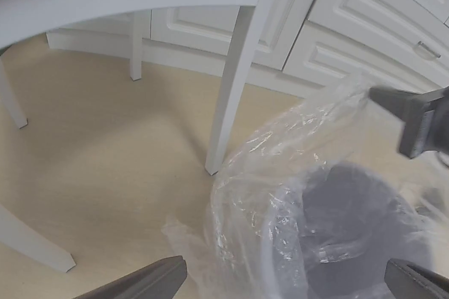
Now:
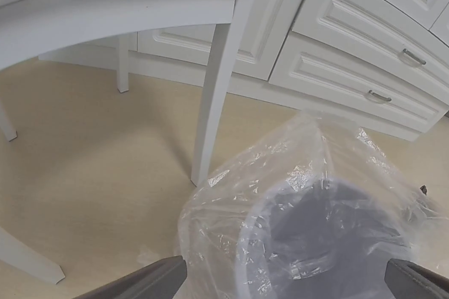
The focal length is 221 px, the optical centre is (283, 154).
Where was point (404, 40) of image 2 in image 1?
[419, 32]
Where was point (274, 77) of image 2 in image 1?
[289, 67]
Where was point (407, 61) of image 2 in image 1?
[422, 53]
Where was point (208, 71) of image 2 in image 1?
[230, 53]
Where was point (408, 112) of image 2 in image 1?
hidden
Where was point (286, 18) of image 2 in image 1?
[302, 7]
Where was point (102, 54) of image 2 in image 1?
[114, 42]
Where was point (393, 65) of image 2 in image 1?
[408, 57]
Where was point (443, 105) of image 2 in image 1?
out of view
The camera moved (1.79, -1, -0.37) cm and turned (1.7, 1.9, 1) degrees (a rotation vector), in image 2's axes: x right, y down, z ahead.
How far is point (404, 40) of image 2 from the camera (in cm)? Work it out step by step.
Match in image 1: (419, 32)
Lens distortion: too large to triangulate
Depth ≈ 56.9 cm
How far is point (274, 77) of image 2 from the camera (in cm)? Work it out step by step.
Match in image 1: (289, 67)
Lens distortion: small
Without the rotation = (289, 67) rotated by (-1.7, -1.9, -1) degrees = (280, 74)
Disparity in x = 280 − 274 = 6 px, too small to triangulate
Depth ≈ 66.0 cm
